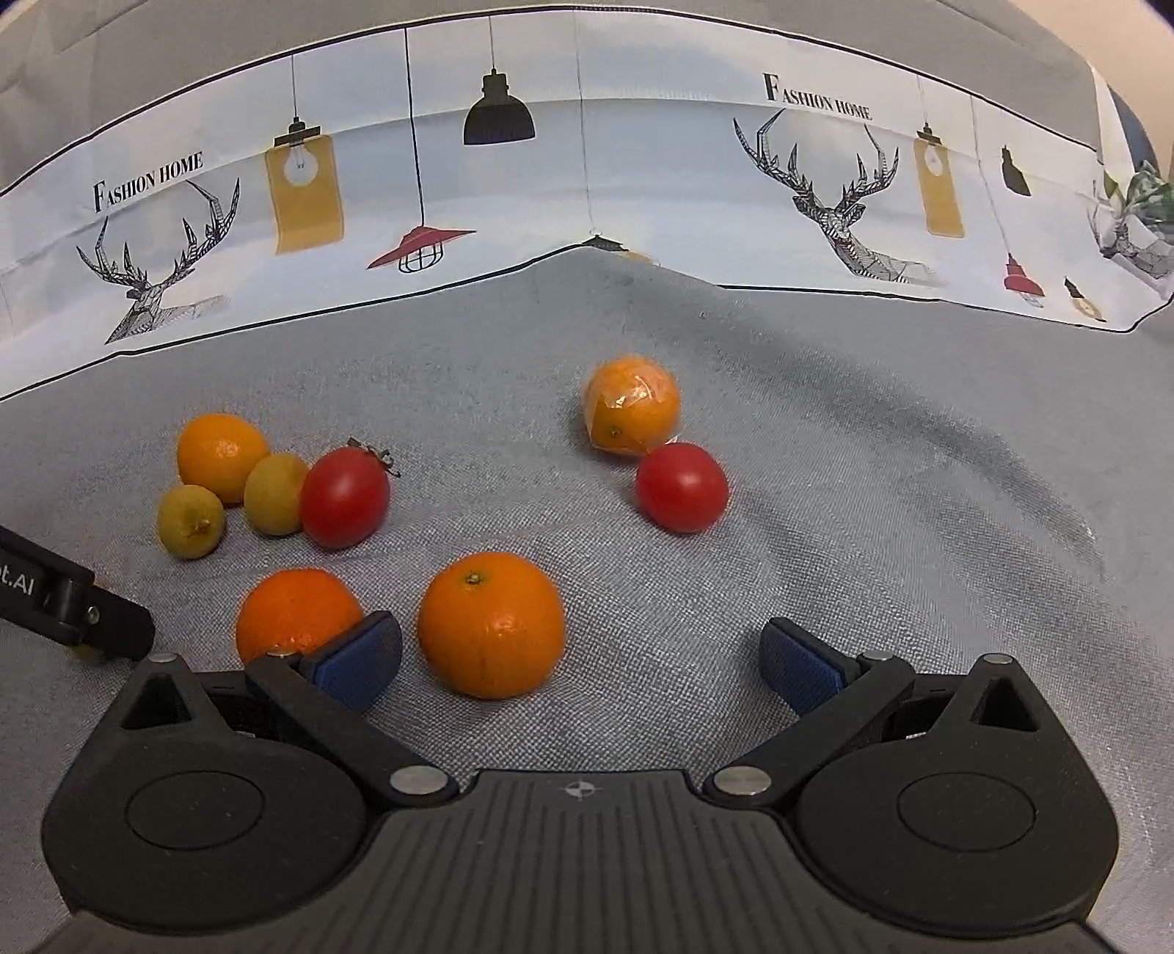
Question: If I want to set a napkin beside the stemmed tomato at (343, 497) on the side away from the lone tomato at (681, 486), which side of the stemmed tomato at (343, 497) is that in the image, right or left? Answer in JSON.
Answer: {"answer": "left"}

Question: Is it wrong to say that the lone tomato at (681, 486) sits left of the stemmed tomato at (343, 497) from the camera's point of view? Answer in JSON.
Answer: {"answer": "yes"}

